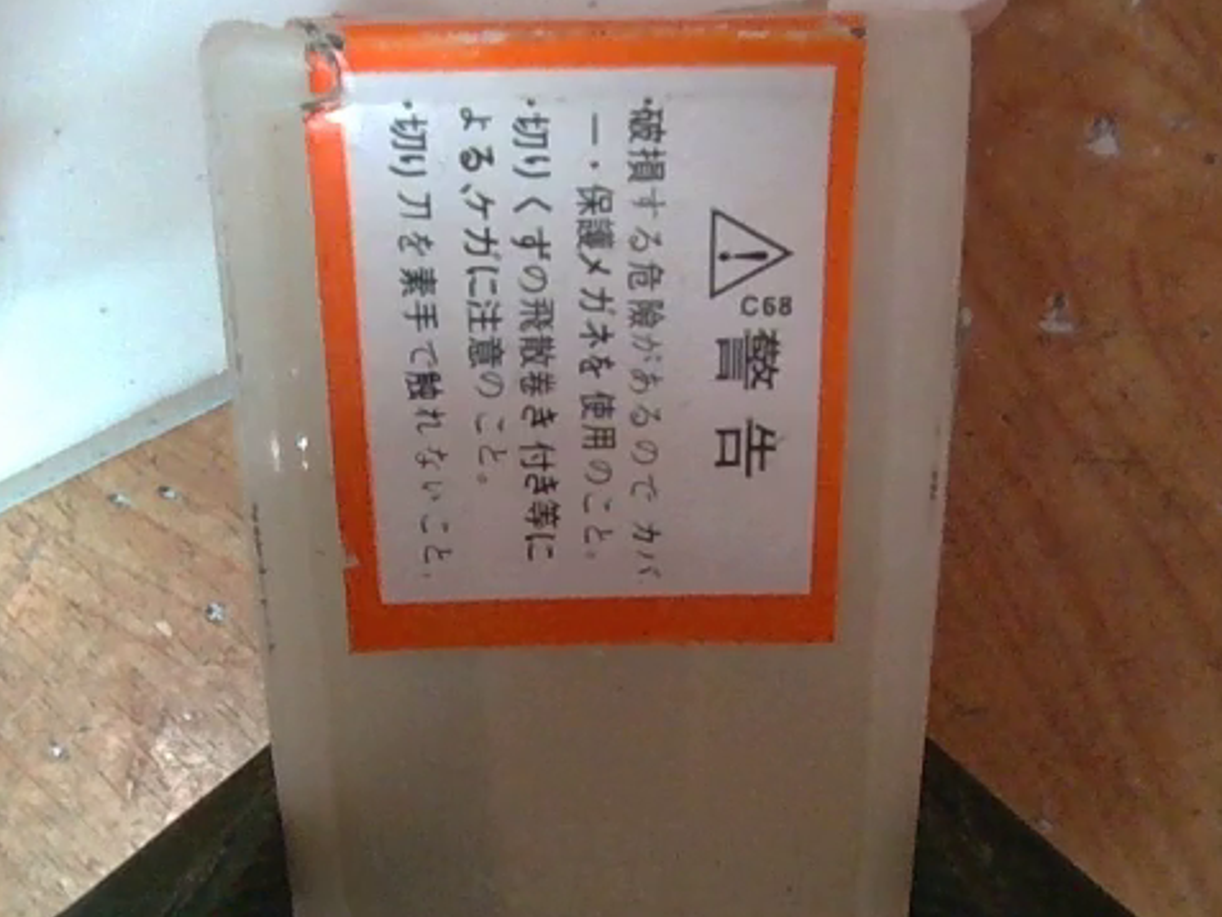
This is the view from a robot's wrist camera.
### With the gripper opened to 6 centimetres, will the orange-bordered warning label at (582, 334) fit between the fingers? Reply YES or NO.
YES

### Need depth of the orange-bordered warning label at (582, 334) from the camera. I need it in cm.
around 6.1 centimetres

